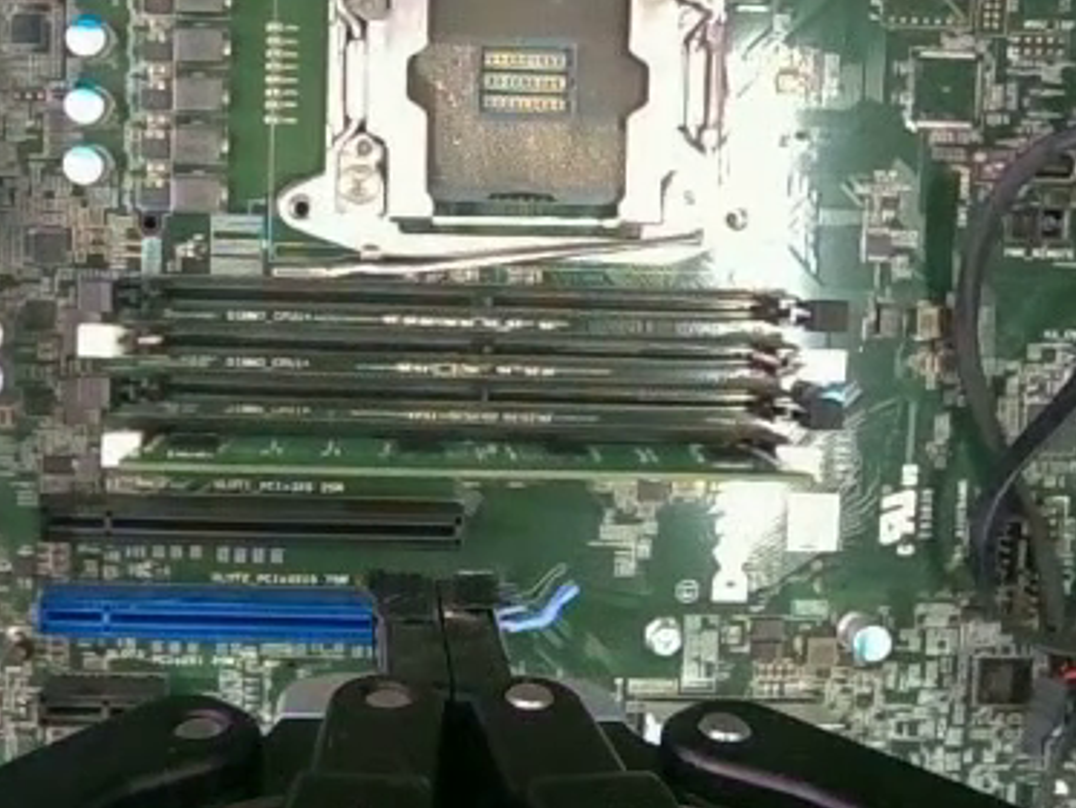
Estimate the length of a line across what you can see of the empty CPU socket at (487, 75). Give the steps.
True size ≈ 8.3 cm
Opposite edges: (333, 75), (725, 75)
Size in the image = 725 - 333 = 392 px
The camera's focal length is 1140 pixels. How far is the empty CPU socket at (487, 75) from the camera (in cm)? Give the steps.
Depth = focal length × true size / size in the image = 1140 × 8.3 / 392 = 24.1 cm
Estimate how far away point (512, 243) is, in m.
0.24
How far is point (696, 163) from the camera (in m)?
0.24
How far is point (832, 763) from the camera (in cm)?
9.7
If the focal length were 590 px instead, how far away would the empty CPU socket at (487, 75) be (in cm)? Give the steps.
Depth = focal length × true size / size in the image = 590 × 8.3 / 392 = 12.5 cm
